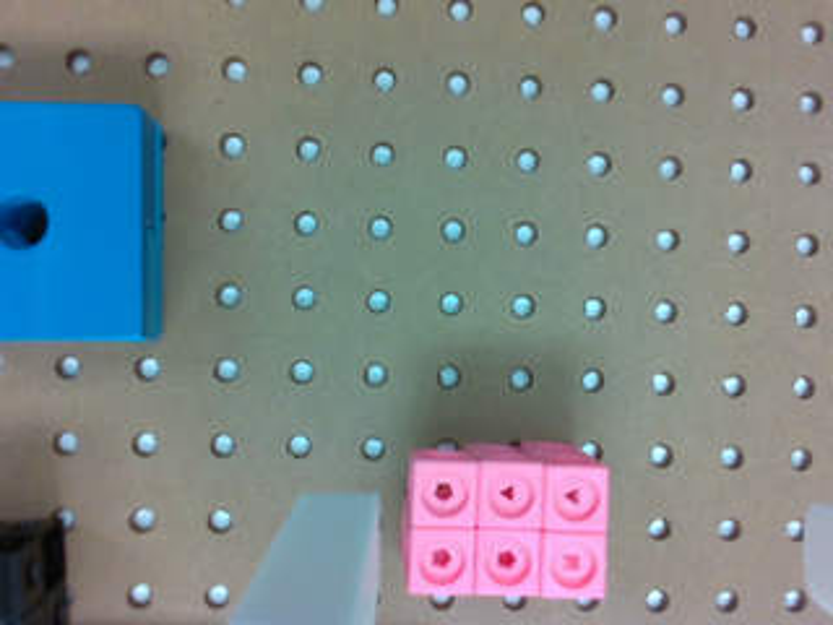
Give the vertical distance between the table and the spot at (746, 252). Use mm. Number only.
0
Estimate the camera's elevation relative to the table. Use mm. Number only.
275
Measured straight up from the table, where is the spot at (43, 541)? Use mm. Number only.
17
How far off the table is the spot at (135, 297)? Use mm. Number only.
30
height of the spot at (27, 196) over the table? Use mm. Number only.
27
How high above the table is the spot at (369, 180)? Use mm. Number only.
0
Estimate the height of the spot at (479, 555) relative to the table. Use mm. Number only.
39
